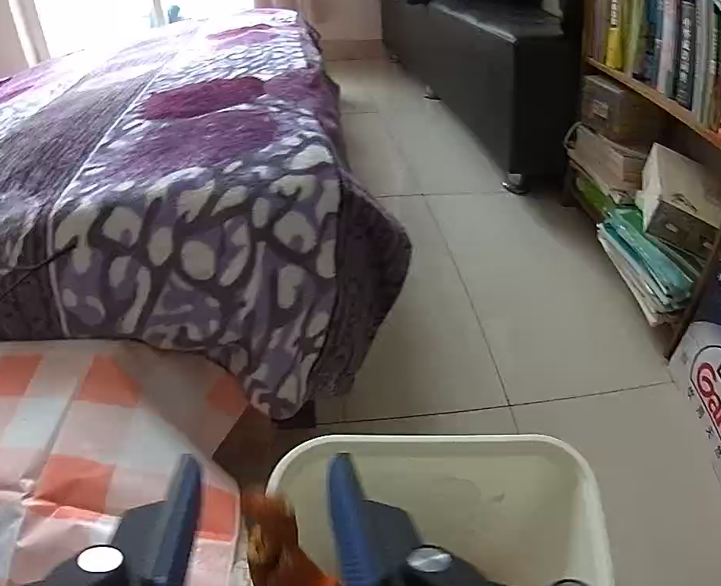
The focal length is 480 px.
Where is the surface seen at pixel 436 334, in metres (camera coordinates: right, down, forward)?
(0.123, 0.065, 0.767)

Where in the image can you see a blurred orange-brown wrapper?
(288, 561)

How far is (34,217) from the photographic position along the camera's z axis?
0.404m

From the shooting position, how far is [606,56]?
796mm

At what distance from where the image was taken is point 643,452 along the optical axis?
0.589 m

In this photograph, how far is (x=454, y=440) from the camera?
1.032 ft

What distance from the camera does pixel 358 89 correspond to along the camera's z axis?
5.813 feet

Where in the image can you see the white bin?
(574, 490)

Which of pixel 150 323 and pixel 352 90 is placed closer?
pixel 150 323

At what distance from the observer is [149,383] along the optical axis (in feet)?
1.353

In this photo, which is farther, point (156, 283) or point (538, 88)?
point (538, 88)

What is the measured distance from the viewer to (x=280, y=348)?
0.412 metres

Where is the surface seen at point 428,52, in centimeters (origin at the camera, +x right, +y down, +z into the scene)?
(25.6, -80.5, 147.2)

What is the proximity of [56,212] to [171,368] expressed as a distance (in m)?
0.199

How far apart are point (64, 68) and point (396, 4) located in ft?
4.116

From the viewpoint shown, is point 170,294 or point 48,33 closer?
point 170,294

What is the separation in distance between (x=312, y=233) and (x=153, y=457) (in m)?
0.231

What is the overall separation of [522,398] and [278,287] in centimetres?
43.3

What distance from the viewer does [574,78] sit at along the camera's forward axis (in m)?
0.893
